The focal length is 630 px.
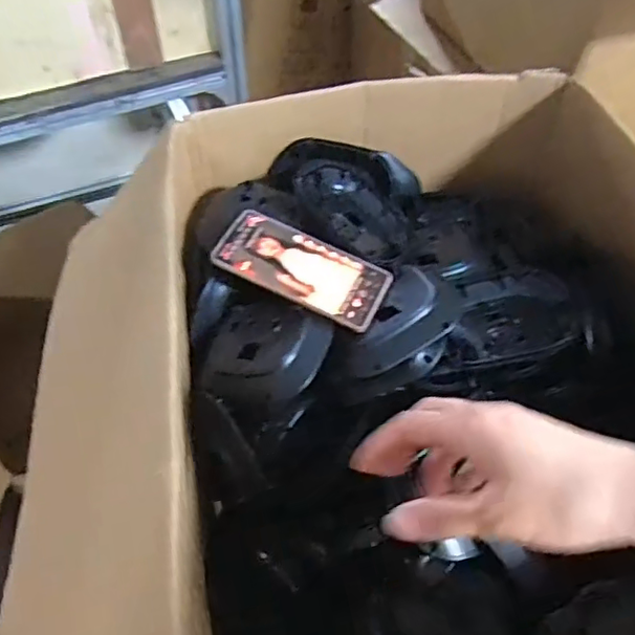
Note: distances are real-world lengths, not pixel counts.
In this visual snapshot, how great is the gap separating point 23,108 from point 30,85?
4.5 centimetres

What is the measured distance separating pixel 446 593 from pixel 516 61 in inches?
30.74

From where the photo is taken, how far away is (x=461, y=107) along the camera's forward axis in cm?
72.5

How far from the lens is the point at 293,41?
124.9 cm

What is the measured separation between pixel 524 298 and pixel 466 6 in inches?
24.65

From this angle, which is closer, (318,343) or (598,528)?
(598,528)

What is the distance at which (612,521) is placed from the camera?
0.287 metres

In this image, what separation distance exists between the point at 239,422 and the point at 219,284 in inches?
5.62

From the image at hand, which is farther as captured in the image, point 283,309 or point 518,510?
point 283,309

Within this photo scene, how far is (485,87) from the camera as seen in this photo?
0.707 m

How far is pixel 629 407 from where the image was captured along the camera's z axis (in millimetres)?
574

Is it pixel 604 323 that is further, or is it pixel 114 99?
pixel 114 99

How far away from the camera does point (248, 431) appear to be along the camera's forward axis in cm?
63.1

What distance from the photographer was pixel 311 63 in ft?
4.231

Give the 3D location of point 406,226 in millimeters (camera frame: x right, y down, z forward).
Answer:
(99, -102, 706)

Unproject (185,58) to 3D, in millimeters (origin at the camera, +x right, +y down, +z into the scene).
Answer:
(-236, -465, 1129)

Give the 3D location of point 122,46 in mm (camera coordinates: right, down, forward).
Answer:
(-335, -464, 1080)

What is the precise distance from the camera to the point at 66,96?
1.123 m

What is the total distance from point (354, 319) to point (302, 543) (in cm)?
23.0

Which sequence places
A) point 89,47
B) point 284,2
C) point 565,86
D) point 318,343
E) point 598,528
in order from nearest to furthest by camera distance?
point 598,528 < point 318,343 < point 565,86 < point 89,47 < point 284,2

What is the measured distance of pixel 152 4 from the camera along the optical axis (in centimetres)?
106.4

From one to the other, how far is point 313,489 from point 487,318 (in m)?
0.243

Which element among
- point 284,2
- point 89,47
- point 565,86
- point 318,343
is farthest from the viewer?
point 284,2
